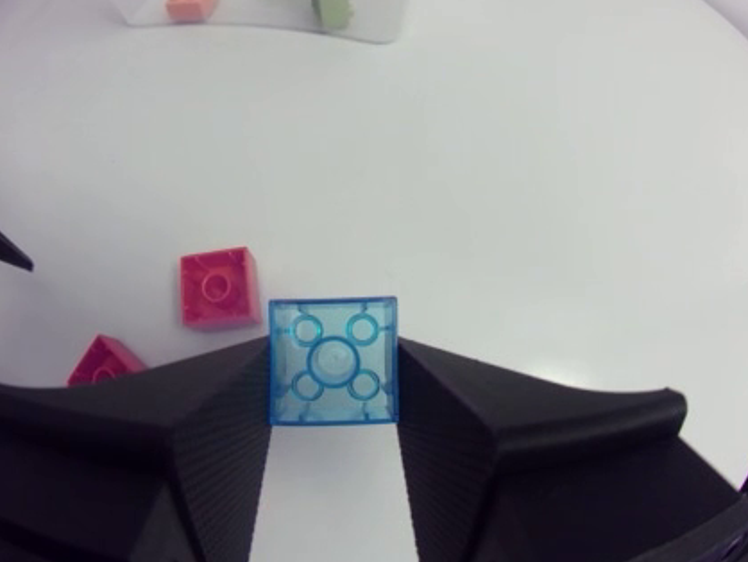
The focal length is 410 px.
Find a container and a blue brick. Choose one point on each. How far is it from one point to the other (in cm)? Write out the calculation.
Container: at (133, 9), depth ~ 27.2 cm
Blue brick: at (333, 362), depth ~ 9.6 cm
Offset in the image plane ~ 28.3 cm
Depth offset = 27.2 - 9.6 = 17.6 cm
Straight-line distance = sqrt(offset in the image plane**2 + depth offset**2) = sqrt(28.3**2 + 17.6**2) = 33.3 cm
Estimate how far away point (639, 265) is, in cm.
18.7
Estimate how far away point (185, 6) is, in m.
0.25
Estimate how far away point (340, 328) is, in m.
0.10
